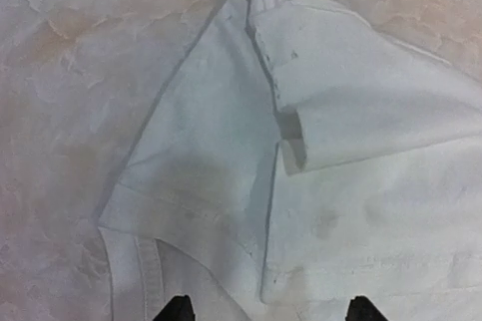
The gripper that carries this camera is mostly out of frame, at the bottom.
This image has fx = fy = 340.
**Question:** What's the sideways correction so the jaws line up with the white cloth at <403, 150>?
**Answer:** 7.1 centimeters right

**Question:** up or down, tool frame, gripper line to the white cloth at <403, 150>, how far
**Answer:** 1.0 centimeters up

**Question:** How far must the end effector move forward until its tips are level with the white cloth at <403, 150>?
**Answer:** approximately 9.2 centimeters

